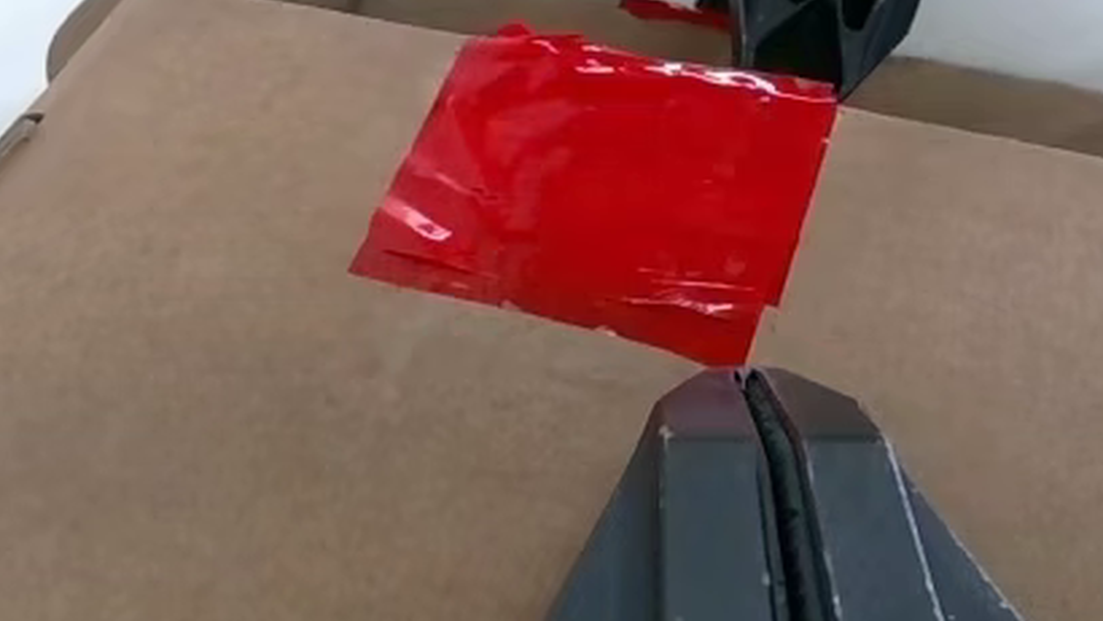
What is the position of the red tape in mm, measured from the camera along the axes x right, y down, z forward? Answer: (-9, -17, 119)
